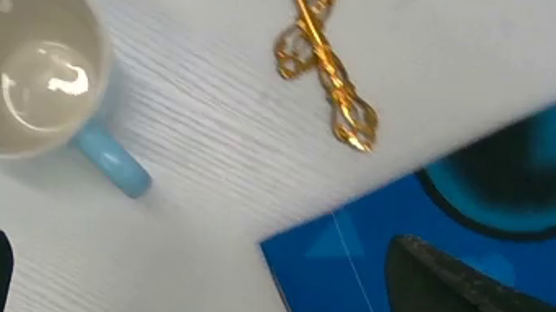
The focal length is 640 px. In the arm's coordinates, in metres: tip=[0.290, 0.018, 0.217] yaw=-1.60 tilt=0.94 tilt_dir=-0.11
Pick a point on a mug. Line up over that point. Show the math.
Mug: pixel (8, 57)
Going straight down, the gripper lands at: (171, 221)
Gap right in the image ≈ -0.089 m
Gap up in the image ≈ 0.088 m
Image right, in the arm's axes = (cos(yaw), sin(yaw)) = (cos(-1.60), sin(-1.60)) = (-0.029, -1.000)
Image up, in the arm's axes = (-sin(yaw), cos(yaw)) = (1.000, -0.029)
Move = gap right * image right + gap up * image up = -0.089 * (-0.029, -1.000) + 0.088 * (1.000, -0.029) = (0.091, 0.086) m
Target = tip + move = (0.290, 0.018) + (0.091, 0.086) = (0.381, 0.104) m
Distance to move = sqrt(0.091^2 + 0.086^2) = 0.125 m
Already lined up (within 0.02 m)? 0.125 >= 0.02, so no
